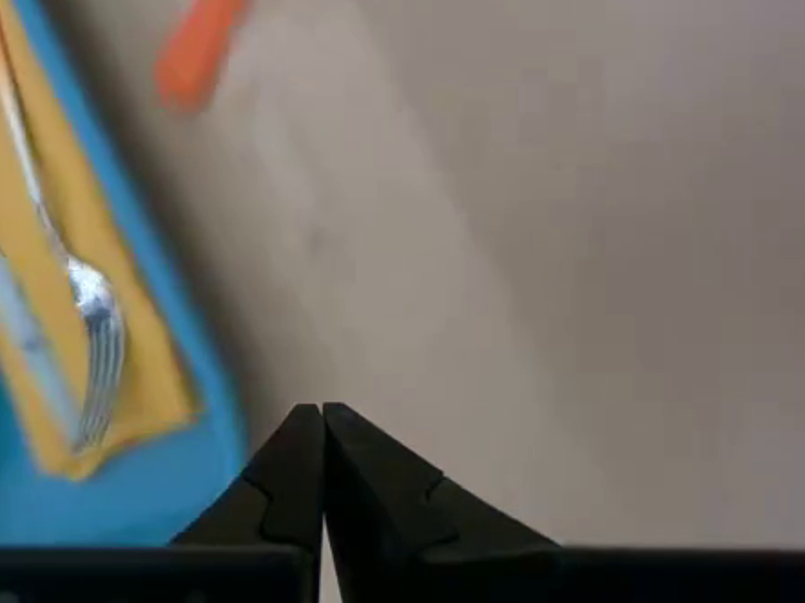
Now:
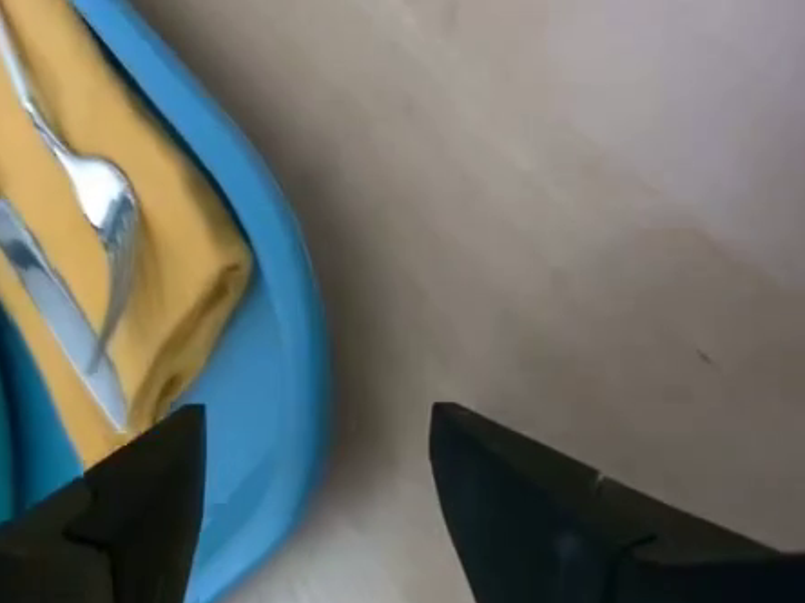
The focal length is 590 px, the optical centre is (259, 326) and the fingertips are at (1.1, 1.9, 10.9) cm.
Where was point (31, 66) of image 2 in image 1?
[42, 164]
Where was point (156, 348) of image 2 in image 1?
[132, 434]
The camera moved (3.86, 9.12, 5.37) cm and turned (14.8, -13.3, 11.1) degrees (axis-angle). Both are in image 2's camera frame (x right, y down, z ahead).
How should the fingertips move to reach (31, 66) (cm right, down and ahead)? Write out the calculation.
Same point in image 1: (42, 164)
Lens distortion: small
Corrected for the turn = (42, 164) rotated by (-14.8, 13.3, -11.1) degrees = (181, 353)
Shift in y = 353 - 66 = 287 px
Pixels from centre = 353 - 326 = 27 px
Depth = (focal length * move down - pixels from centre * move ahead) / shift = (590 * 9.12 - 27 * 5.37) / 287 = (5380.8 - 144.99) / 287 = 5235.81 / 287 = 18.2 cm
Right of the camera = (x - centre x) * depth / focal length = (31 - 259) * 18.2 / 590 = -7.0 cm
Down from the camera = (y - centre y) * depth / focal length = (66 - 326) * 18.2 / 590 = -8.0 cm
From the fingertips = (right, down, depth) - fingertips = (-7.0, -8.0, 18.2) - (1.1, 1.9, 10.9) = (-8.1, -9.9, 7.3) cm
Between the fingers? no
